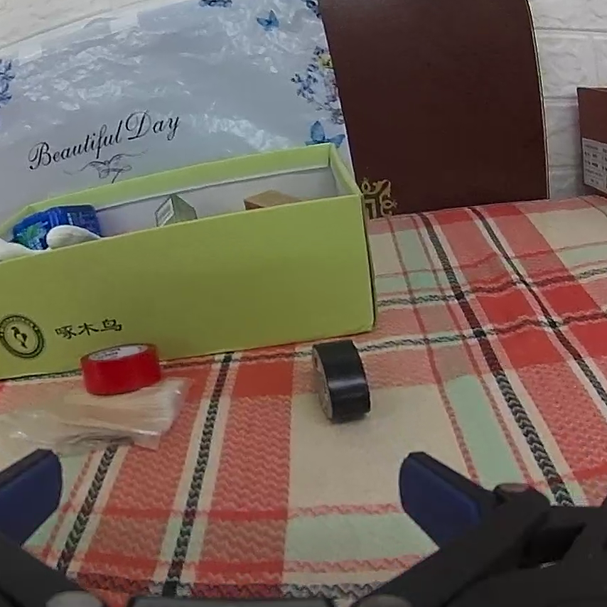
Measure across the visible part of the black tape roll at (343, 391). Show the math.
Actual span ≈ 2.2 cm
Opposite edges: (320, 385), (366, 376)
Apparent span = √((366 - 320)² + (385 - 376)²) = 47 px
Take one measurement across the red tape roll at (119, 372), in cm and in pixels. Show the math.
Actual span ≈ 4.6 cm
Opposite edges: (82, 379), (159, 361)
Apparent span = √((159 - 82)² + (379 - 361)²) = 79 px
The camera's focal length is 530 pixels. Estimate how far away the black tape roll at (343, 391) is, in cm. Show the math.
Distance from the camera = focal length × actual span / apparent span = 530 × 2.2 / 47 = 24.8 cm
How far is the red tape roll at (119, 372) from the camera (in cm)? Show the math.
Distance from the camera = focal length × actual span / apparent span = 530 × 4.6 / 79 = 30.9 cm
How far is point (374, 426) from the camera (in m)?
0.239
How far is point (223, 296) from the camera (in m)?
0.308
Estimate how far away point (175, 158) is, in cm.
49.9
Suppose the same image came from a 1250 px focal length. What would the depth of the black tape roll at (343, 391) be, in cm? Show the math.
Distance from the camera = focal length × actual span / apparent span = 1250 × 2.2 / 47 = 58.5 cm
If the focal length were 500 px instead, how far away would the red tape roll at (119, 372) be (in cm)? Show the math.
Distance from the camera = focal length × actual span / apparent span = 500 × 4.6 / 79 = 29.1 cm
